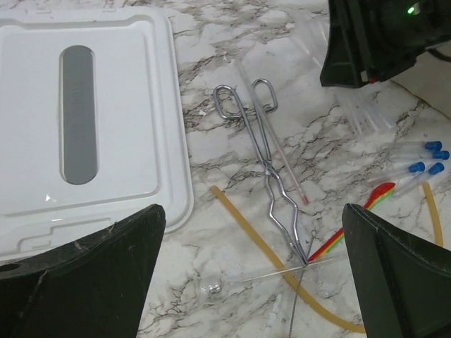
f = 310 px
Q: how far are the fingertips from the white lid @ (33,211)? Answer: 0.265m from the fingertips.
